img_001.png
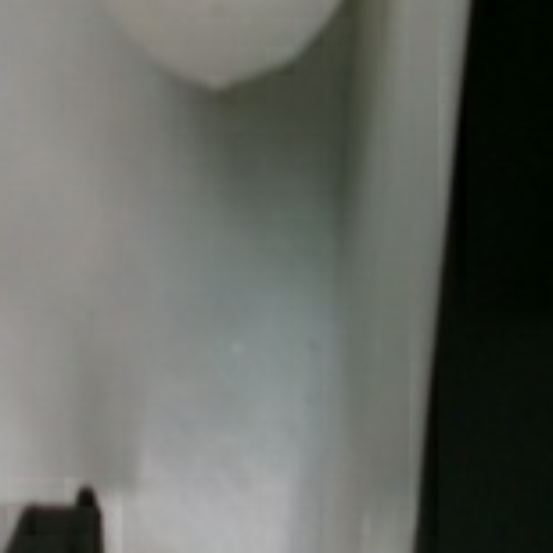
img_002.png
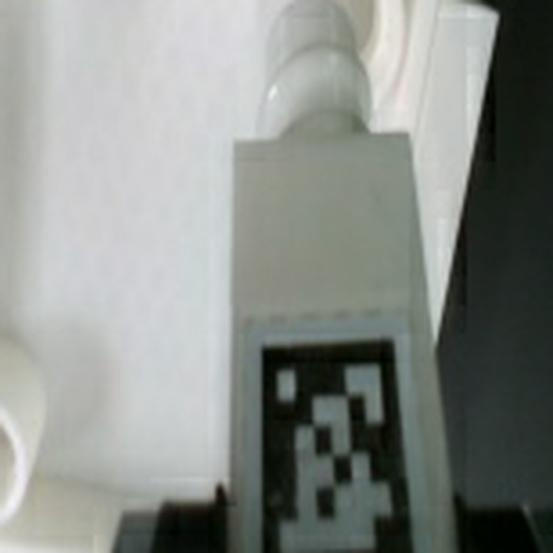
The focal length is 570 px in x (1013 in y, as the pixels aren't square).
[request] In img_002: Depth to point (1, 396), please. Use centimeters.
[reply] 21.7 cm.
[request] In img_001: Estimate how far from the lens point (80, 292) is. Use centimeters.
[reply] 9.2 cm.
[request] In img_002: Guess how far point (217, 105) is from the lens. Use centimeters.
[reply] 21.5 cm.
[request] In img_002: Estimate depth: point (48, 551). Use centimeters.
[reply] 22.7 cm.
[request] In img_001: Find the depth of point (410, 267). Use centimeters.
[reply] 9.5 cm.
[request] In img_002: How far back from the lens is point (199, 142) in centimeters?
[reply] 21.8 cm.
